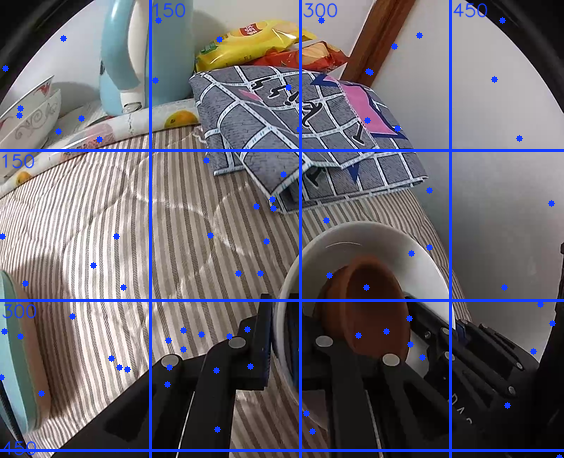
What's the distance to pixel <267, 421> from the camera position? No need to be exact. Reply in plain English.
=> 111mm or so.
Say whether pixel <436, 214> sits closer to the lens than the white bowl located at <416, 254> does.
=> nope
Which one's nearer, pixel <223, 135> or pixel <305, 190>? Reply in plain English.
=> That's pixel <223, 135>.
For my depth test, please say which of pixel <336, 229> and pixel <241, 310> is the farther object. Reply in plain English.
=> Pixel <241, 310>, I'd say.
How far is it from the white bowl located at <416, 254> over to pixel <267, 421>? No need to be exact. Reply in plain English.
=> Roughly 153mm.
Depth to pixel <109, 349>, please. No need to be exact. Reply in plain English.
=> I'd estimate 104mm.
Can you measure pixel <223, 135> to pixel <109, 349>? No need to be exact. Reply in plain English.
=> approx 190mm
